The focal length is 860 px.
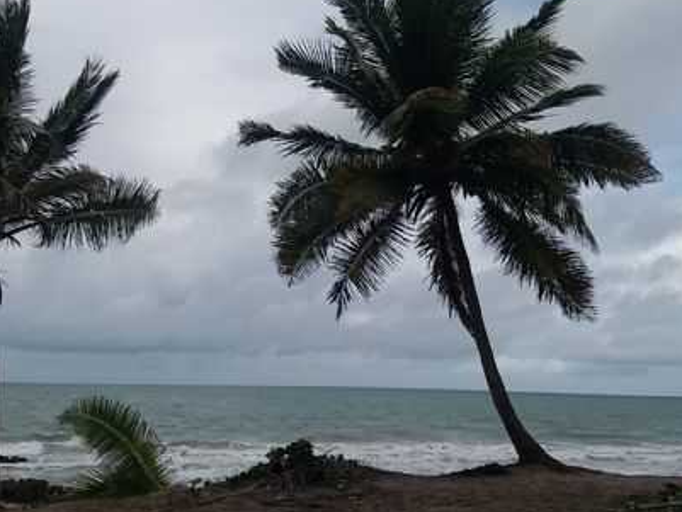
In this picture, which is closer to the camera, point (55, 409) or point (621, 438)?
point (621, 438)

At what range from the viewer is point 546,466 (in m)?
13.2

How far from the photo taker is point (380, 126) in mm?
14377

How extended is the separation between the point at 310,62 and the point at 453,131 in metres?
2.77

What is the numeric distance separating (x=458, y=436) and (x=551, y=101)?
3706cm

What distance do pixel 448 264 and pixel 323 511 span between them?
244 inches

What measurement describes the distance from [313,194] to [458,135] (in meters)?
2.60

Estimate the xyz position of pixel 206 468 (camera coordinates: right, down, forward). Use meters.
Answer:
(-4.42, 6.99, 28.48)

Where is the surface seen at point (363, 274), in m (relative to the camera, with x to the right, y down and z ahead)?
(0.38, 0.31, 14.43)

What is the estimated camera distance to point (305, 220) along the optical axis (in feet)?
47.0

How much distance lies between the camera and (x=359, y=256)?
562 inches

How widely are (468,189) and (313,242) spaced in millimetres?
2765

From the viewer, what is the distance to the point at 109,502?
35.0ft

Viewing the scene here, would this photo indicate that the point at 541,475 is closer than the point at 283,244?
Yes

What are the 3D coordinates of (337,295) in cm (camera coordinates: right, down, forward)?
(-5, 66, 1460)

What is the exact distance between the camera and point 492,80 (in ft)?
44.9

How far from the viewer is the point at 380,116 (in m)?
14.6

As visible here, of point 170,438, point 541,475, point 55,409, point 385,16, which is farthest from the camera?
point 55,409

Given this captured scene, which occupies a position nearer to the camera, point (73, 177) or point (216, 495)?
point (216, 495)

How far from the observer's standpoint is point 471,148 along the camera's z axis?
13.9 metres

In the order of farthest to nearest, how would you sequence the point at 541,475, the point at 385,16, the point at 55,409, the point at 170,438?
1. the point at 55,409
2. the point at 170,438
3. the point at 385,16
4. the point at 541,475

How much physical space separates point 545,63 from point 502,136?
58.2 inches

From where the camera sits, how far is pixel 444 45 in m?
13.8
